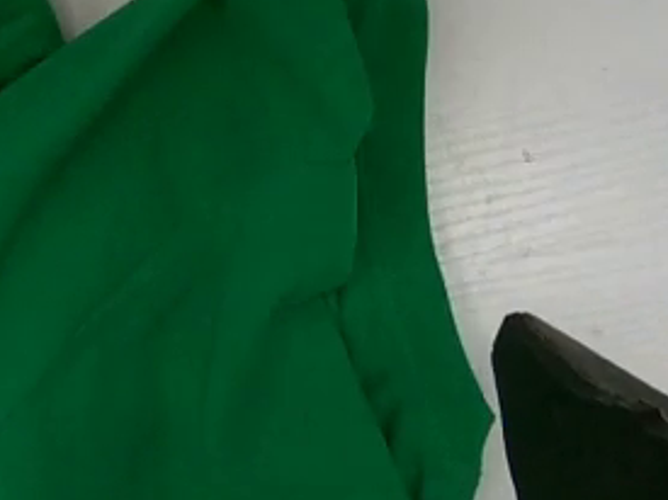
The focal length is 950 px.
The front-to-back separation from point [127, 10] back to point [431, 442] is 61 millimeters.
The camera sees point [156, 479] at a depth of 319 millimeters.
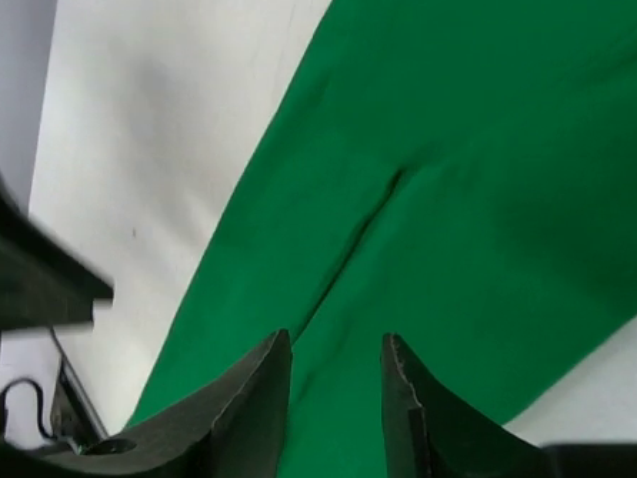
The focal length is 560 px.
The front-to-back separation from point [613, 56] back to point [23, 348] is 554 millimeters.
The camera sees point [4, 234] at a depth of 348 millimeters.
